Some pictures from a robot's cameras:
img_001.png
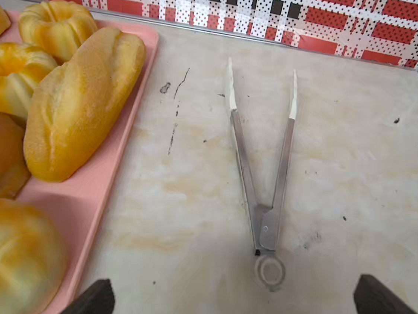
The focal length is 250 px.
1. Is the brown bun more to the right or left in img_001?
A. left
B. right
A
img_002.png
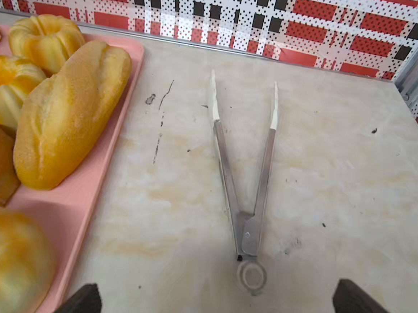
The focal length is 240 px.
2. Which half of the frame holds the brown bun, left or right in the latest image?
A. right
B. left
B
